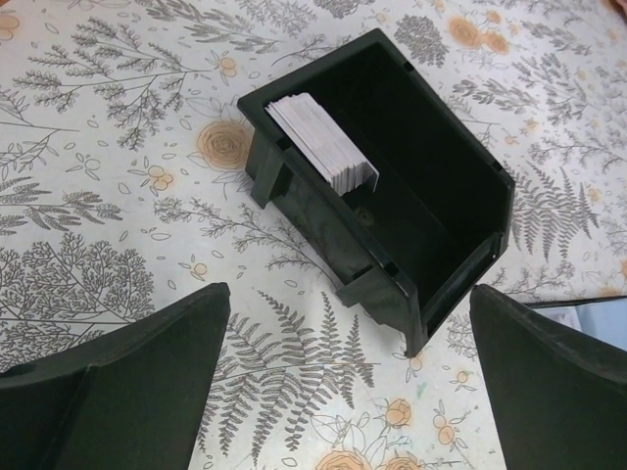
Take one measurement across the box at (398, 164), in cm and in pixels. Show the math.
Actual size ≈ 12.7 cm
Edge pixels: (309, 243), (453, 116)
Size in pixels = √((453 − 309)² + (243 − 116)²) = 192 px
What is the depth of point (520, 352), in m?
0.105
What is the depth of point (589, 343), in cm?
9.1
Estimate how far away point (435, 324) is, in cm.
27.5
